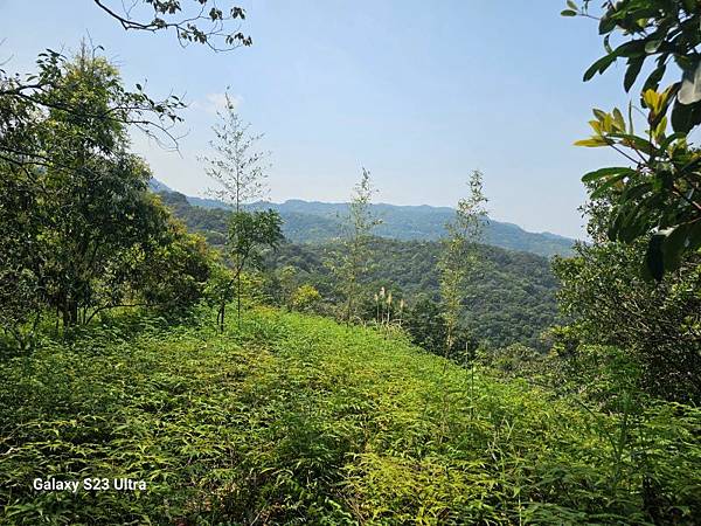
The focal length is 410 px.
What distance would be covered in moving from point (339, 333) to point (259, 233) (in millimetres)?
2654

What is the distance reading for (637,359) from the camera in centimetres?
422

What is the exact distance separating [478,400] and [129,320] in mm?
6253

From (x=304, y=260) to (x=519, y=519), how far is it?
3423 centimetres

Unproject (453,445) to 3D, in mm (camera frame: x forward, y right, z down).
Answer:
(2873, 729, 1288)

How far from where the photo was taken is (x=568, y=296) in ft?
20.9

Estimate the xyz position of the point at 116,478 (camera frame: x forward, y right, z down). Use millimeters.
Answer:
(2312, -1329, 1223)

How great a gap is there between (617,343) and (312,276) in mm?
18794

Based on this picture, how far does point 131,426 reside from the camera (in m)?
2.90

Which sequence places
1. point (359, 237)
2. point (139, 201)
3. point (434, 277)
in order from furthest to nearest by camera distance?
point (434, 277), point (359, 237), point (139, 201)

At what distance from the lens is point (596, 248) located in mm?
5914

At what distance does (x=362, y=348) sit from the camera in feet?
22.9

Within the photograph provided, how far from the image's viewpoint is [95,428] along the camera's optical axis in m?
2.82

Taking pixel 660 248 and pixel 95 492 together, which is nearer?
pixel 660 248

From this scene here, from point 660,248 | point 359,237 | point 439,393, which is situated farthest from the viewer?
point 359,237

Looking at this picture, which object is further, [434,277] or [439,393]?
[434,277]

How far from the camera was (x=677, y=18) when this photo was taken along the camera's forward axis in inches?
49.5

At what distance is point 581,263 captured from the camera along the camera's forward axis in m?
6.66

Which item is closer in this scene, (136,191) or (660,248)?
(660,248)

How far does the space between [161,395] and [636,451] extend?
11.5ft

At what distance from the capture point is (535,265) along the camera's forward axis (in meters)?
47.5

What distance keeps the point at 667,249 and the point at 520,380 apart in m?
3.73

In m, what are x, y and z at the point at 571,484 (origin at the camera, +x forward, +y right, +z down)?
(2.17, 1.18, 1.18)
